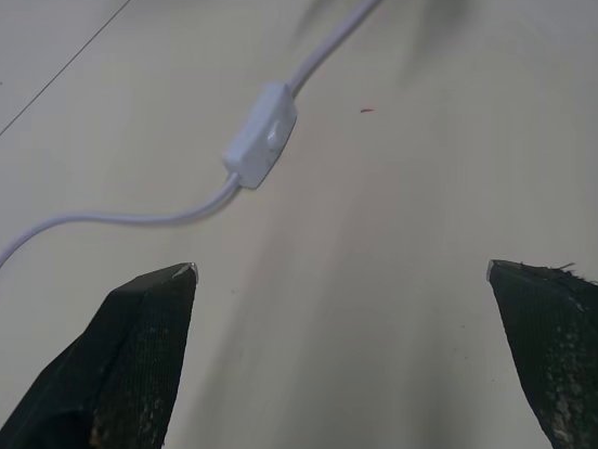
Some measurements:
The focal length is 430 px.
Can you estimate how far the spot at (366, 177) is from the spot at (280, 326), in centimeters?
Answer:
8.5 centimeters
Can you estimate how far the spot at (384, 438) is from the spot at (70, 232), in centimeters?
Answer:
19.0 centimeters
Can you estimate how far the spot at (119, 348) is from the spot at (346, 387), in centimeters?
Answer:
11.8 centimeters
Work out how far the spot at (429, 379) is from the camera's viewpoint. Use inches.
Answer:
6.2 inches
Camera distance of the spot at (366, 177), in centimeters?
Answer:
21.4 centimeters
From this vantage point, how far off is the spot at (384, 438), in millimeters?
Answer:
151 millimeters
